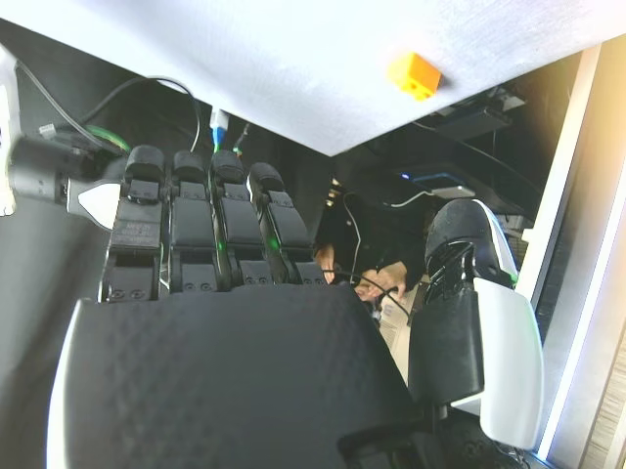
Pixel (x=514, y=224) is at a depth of 99.3 cm.
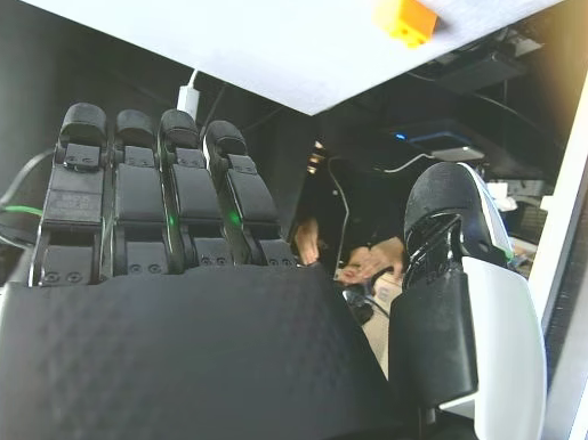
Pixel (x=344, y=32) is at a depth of 30.5 cm.
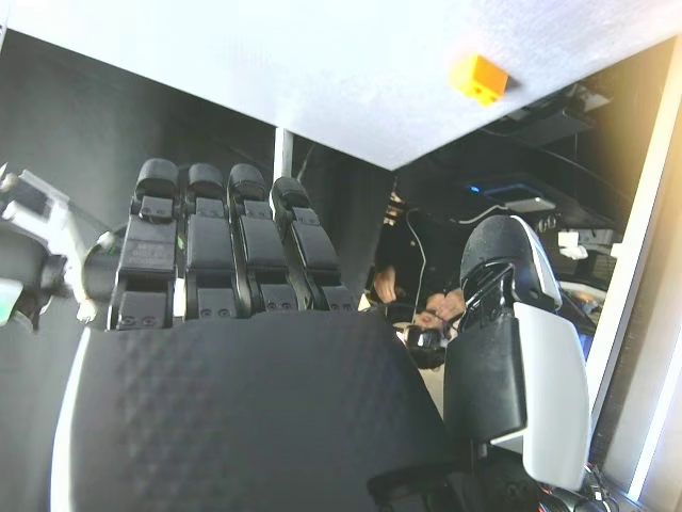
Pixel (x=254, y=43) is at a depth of 30.3 cm.
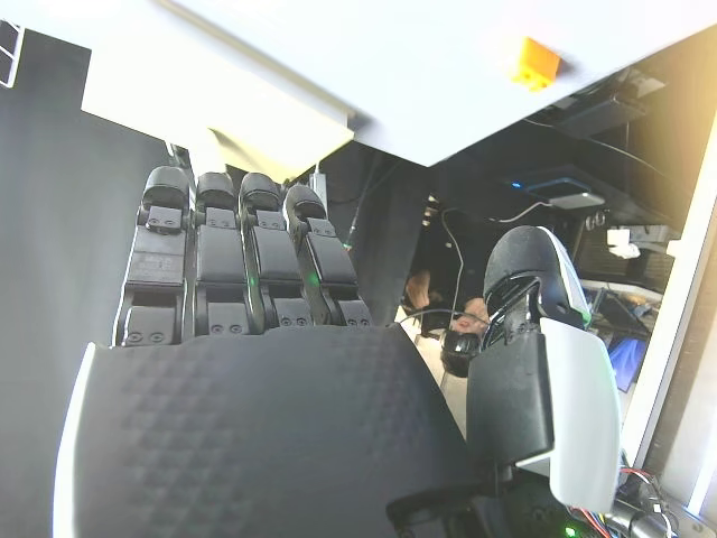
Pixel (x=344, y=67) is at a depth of 32.9 cm.
